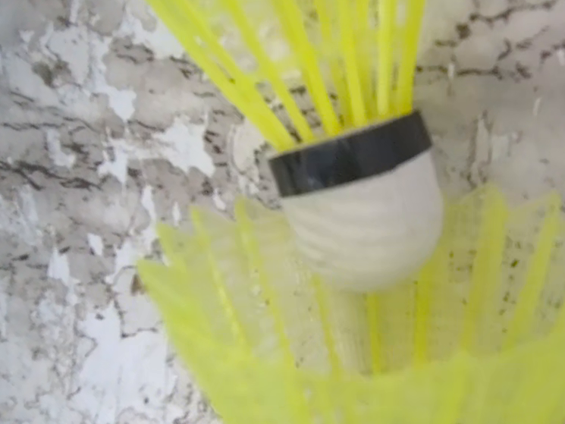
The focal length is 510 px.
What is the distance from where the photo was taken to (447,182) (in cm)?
9.4

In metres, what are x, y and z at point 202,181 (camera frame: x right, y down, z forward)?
(-0.015, -0.005, 0.114)

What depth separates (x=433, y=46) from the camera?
0.316 ft

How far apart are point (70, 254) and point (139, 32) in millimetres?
48

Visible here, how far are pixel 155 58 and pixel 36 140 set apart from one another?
0.034 m

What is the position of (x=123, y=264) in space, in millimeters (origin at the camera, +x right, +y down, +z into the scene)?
(-33, 11, 120)

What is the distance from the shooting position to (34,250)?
12.9 centimetres

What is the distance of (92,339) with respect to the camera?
0.122m

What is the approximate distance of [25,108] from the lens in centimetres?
13.1

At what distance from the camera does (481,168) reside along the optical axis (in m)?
0.091

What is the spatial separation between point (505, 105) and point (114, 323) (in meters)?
0.093

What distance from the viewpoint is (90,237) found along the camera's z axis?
12.4cm

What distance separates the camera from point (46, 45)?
0.425 ft

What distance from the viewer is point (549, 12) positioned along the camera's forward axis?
89 millimetres

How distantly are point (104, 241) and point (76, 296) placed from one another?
1.4cm

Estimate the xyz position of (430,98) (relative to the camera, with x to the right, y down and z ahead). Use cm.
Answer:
(2.9, -2.0, 9.6)
